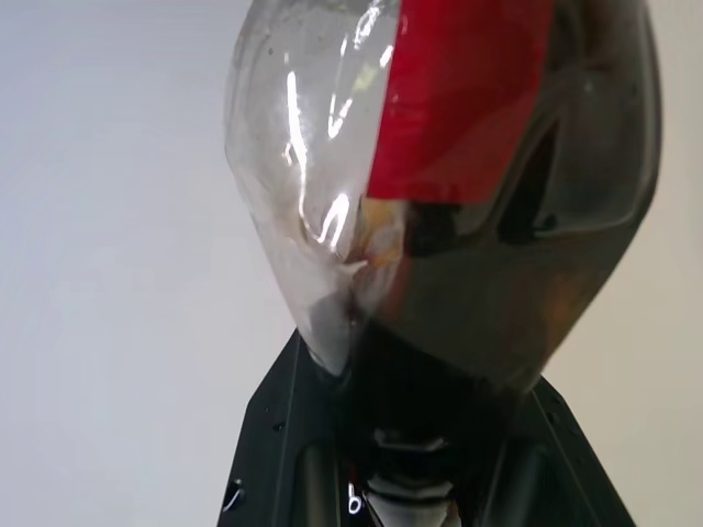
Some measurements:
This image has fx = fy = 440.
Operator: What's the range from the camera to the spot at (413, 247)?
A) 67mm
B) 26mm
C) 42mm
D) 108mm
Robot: A
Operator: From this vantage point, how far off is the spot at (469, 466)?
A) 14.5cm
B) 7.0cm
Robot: B
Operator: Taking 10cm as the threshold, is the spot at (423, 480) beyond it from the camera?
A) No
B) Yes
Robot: A
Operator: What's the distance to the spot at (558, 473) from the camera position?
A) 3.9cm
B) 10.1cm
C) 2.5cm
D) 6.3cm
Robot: D
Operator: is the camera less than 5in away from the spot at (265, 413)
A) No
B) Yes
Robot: B
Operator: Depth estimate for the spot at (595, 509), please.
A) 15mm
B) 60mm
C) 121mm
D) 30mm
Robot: B
